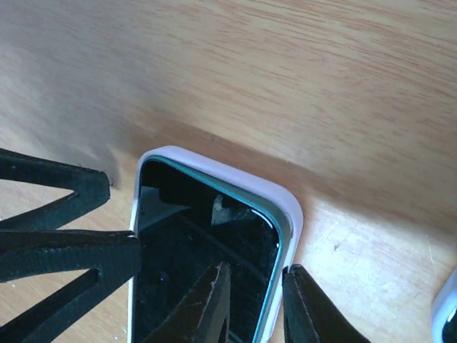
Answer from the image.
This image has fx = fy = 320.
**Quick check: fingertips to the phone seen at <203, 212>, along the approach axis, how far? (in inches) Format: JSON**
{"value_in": 1.4}

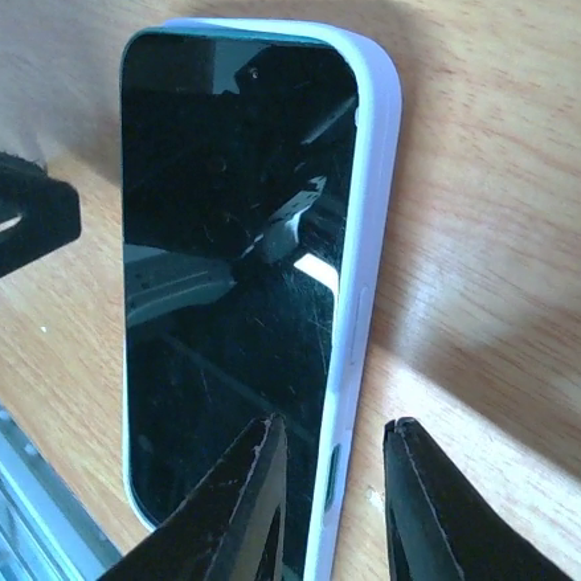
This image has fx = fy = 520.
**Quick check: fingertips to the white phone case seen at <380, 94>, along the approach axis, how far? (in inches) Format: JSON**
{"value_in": 1.1}

